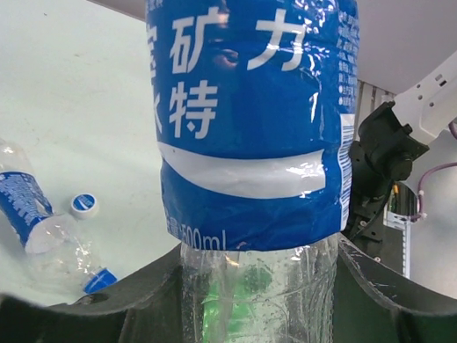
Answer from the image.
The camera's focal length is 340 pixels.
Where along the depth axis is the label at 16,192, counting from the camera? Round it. Close to 36 cm.
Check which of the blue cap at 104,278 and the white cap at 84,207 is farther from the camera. It's the white cap.
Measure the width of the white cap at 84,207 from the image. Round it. Looks like 3 cm.
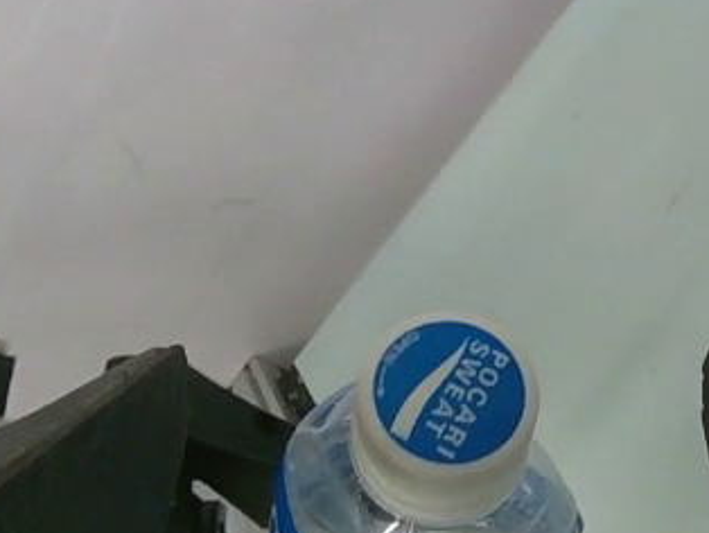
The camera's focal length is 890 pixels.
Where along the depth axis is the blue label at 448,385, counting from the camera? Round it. Close to 16 cm.
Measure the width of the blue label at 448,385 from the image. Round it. Looks like 3 cm.
